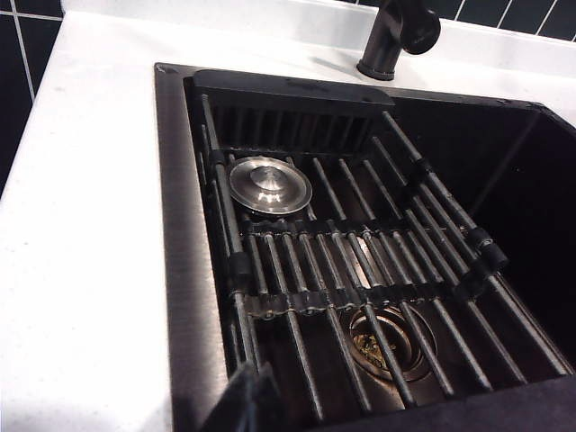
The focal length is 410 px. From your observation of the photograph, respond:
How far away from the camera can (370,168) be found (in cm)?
46.9

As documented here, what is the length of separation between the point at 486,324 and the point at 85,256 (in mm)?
273

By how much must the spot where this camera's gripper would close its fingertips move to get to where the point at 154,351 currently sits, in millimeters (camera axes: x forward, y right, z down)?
(86, -53, 21)

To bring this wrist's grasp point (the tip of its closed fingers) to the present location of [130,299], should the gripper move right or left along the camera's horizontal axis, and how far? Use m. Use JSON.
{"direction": "left", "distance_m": 0.071}

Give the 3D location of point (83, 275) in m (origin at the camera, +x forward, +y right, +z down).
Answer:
(0.202, -0.105, 0.029)

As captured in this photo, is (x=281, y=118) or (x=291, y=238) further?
(x=281, y=118)

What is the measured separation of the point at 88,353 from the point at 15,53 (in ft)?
1.405

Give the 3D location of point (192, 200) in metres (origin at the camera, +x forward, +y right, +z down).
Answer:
(0.260, -0.066, -0.011)

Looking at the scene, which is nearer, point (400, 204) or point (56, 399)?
point (56, 399)

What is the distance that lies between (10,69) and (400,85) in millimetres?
452

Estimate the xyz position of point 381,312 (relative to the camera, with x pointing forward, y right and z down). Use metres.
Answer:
(0.327, 0.068, 0.077)

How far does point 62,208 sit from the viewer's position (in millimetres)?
233

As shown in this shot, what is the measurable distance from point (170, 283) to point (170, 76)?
24.1 cm

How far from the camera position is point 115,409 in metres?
0.160

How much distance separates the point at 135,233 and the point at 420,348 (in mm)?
213

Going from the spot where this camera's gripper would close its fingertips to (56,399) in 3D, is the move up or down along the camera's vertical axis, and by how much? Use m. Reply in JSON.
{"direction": "down", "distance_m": 0.033}

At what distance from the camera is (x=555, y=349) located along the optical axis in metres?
0.505

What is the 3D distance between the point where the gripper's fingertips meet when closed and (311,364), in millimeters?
202

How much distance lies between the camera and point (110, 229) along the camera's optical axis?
0.228m

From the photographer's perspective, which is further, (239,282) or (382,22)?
(382,22)

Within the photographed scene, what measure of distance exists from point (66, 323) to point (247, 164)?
24.8cm

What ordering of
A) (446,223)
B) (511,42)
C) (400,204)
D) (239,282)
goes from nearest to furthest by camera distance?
(239,282) → (446,223) → (400,204) → (511,42)

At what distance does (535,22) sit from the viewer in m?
0.614

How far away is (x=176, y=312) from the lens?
0.645ft

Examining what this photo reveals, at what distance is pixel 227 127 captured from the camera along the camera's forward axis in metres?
0.412

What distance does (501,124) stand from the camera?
0.530 metres

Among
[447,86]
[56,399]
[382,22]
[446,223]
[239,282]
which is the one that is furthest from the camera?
[447,86]
